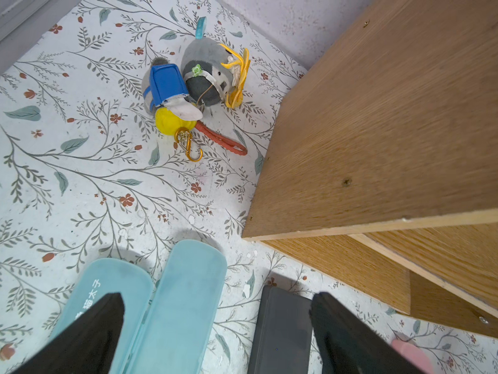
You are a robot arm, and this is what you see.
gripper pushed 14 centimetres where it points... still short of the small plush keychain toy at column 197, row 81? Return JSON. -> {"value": true}
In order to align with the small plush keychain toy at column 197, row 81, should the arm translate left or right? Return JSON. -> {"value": "left"}
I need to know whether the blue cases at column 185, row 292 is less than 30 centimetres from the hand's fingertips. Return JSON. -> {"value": true}
